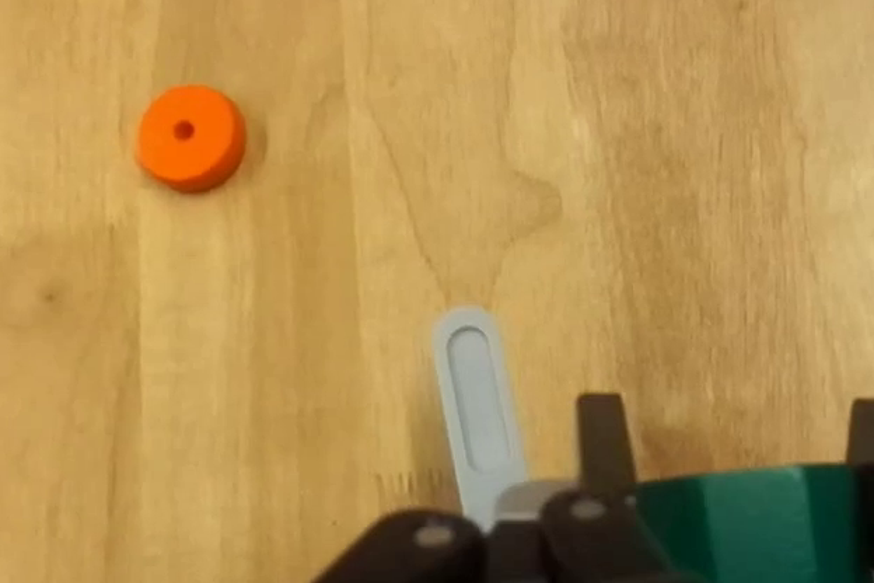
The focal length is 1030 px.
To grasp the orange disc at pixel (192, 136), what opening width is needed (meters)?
0.039 meters
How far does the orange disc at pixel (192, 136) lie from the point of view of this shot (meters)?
0.357 meters
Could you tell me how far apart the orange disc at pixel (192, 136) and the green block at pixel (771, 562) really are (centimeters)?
27.9 centimeters
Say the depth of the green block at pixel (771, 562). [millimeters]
150 millimeters
